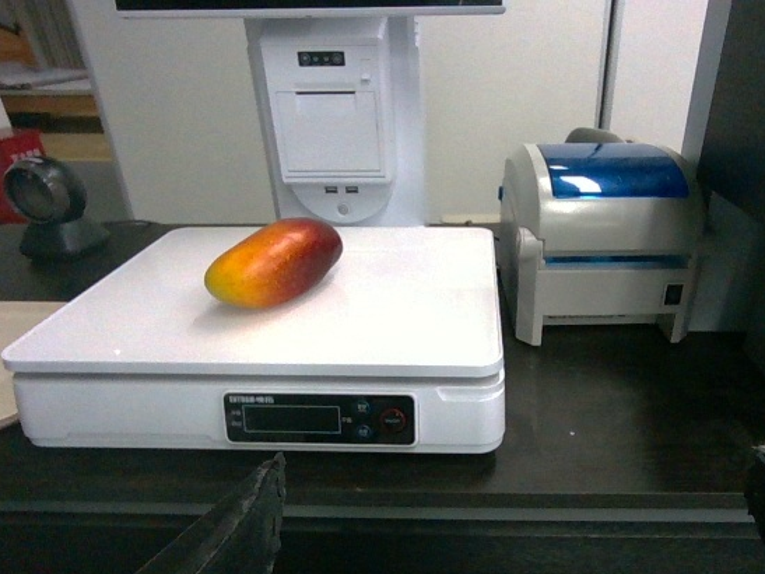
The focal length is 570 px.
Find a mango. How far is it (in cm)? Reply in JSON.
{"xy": [286, 258], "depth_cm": 42.9}
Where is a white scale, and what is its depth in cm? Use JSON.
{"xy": [376, 391], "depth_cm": 38.0}
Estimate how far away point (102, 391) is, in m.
0.388
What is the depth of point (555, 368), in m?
0.533
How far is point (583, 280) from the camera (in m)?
0.529
